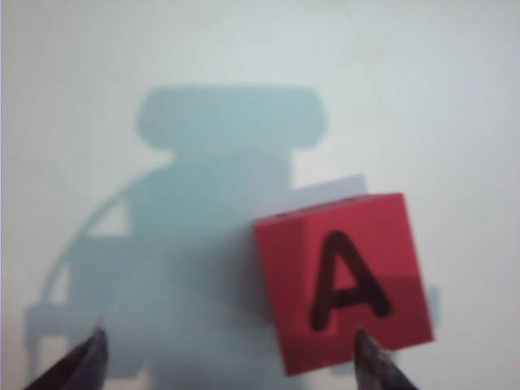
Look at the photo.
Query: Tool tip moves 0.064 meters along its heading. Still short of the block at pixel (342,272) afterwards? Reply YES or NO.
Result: NO
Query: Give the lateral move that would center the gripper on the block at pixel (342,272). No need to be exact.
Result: 3 centimeters to the right
